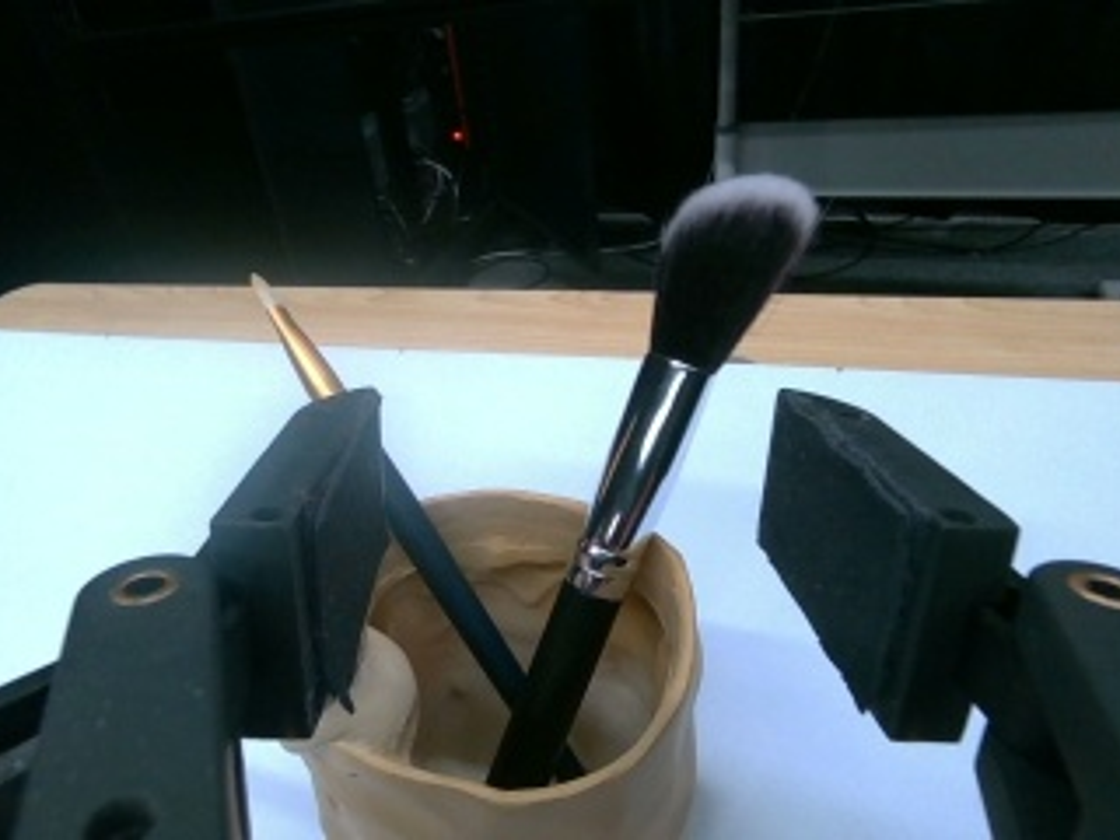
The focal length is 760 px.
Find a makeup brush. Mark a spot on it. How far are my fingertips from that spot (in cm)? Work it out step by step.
Where the fingertips would meet: pixel (569, 464), depth ≈ 11.2 cm
Makeup brush: pixel (638, 474), depth ≈ 13.6 cm
Ahead = object depth - fingertip depth = 13.6 - 11.2 = 2.4 cm
Right of the fingertips ≈ 1.4 cm
Down from the fingertips ≈ 0.3 cm
Total distance = √(ahead² + right² + down²) = √(2.4² + 1.4² + 0.3²) = 2.8 cm
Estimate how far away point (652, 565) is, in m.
0.148
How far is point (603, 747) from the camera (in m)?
0.188
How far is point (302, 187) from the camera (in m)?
1.445
